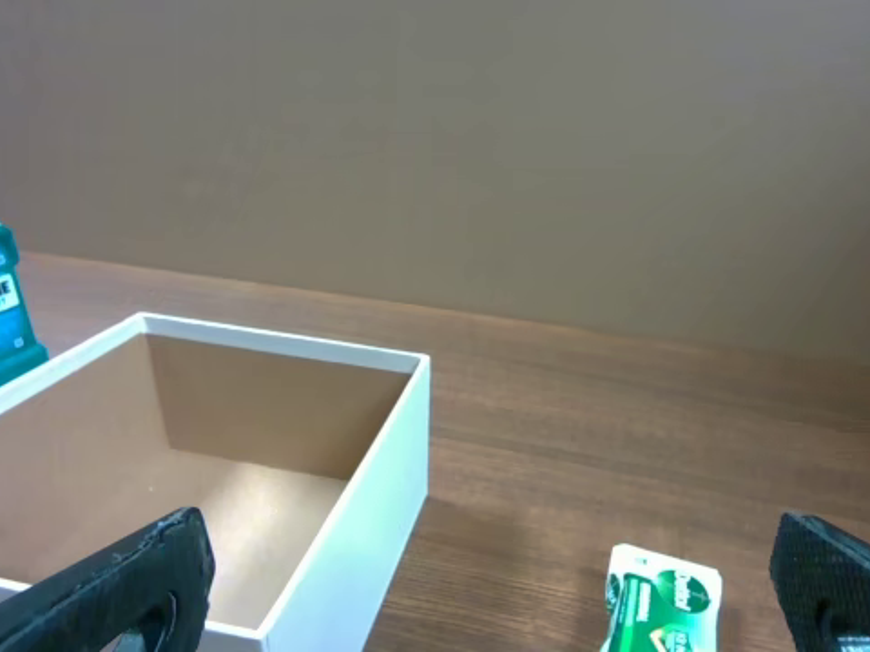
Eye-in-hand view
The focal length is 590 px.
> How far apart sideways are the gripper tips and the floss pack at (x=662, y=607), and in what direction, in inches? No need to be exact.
3 inches to the right
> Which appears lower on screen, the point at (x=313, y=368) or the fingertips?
the fingertips
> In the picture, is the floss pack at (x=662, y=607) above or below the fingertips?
below
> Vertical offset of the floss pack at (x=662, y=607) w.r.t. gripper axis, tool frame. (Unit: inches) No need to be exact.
7 inches down
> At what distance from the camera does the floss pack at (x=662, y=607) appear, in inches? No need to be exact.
11 inches
